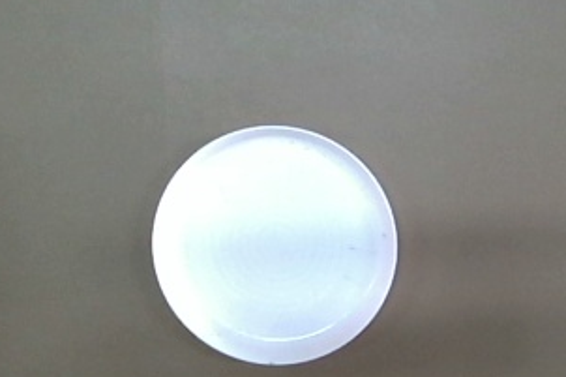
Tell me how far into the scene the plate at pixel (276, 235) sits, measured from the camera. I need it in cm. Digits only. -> 56.5
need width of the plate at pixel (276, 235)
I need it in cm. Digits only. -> 18.6
